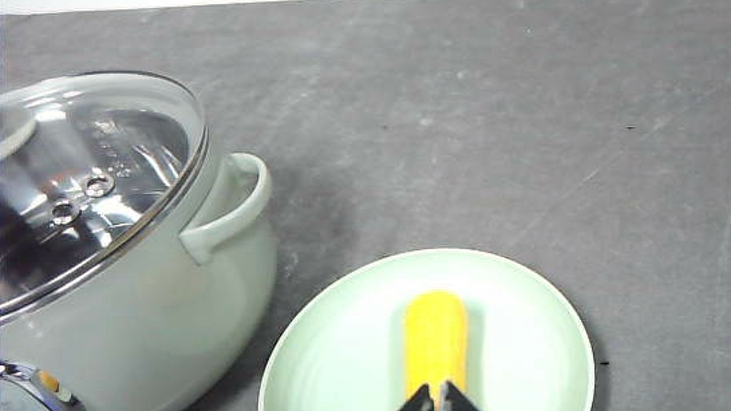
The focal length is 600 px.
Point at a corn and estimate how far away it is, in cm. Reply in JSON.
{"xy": [438, 336], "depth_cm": 35.6}
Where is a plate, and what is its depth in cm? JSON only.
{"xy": [320, 379], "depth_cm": 39.2}
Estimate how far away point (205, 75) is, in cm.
71.3
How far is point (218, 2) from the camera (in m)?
0.86
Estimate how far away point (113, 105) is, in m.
0.43
